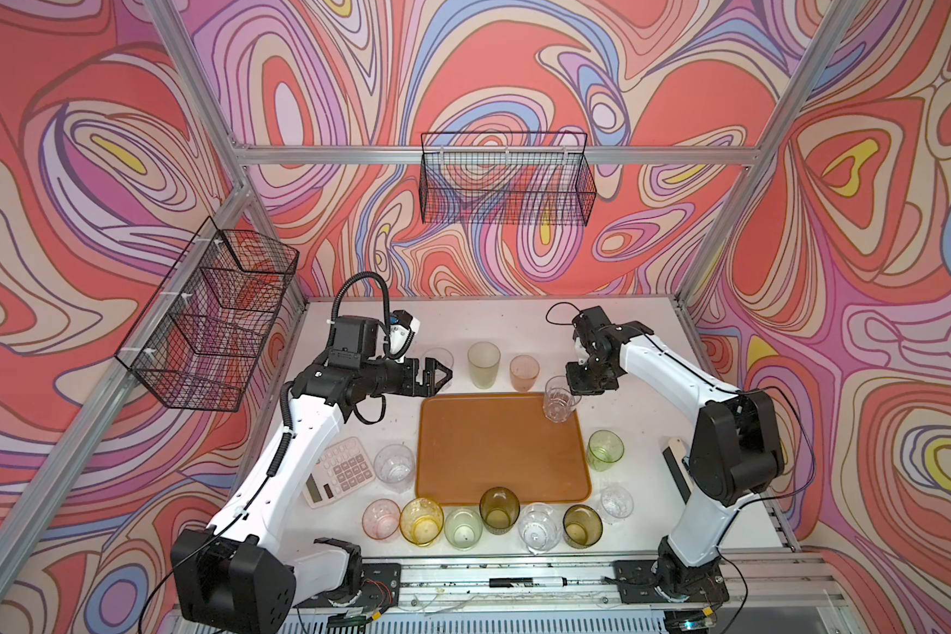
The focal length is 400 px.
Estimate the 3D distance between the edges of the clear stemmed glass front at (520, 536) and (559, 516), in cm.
10.3
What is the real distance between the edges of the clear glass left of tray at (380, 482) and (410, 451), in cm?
9.7
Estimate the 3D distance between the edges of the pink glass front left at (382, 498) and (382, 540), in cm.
9.4
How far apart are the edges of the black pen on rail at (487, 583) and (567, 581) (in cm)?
14.9
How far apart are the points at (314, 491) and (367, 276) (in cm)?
50.3
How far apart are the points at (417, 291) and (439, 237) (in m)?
0.21
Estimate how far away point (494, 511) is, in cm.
83.5
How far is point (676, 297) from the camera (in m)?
1.27
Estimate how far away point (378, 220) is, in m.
1.07
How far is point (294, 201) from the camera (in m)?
1.01
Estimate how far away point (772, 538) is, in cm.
81.5
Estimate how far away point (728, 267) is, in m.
1.06
